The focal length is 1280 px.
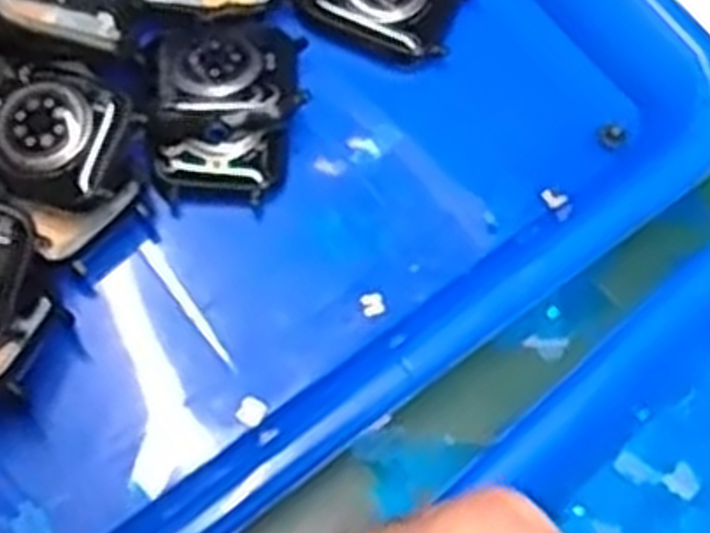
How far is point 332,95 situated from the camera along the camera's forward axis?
0.358m

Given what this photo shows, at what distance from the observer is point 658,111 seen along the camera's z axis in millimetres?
352

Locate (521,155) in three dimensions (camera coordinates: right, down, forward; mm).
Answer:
(46, -31, 358)

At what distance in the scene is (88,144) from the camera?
32.5 cm

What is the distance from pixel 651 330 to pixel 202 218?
12.0 centimetres

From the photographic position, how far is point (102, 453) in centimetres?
32.4

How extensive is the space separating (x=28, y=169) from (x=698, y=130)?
17.5 centimetres

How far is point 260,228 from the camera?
34.7cm

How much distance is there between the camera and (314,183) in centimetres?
35.3

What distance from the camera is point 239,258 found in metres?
0.344

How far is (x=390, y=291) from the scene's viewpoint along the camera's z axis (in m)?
0.343

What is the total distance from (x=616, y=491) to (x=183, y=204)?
134mm

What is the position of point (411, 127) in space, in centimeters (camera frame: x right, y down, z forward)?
(1.6, -4.0, 35.9)

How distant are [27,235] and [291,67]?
86 millimetres

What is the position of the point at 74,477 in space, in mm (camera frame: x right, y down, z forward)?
(-70, 52, 322)

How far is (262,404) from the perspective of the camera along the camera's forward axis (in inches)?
13.04
